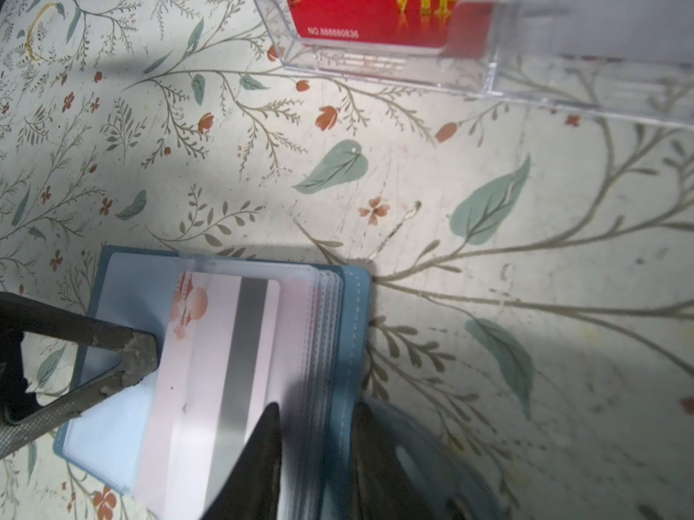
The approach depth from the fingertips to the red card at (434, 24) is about 6.7 centimetres.
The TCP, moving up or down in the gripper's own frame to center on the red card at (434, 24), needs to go 11.0 centimetres up.
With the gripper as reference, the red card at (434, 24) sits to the right.
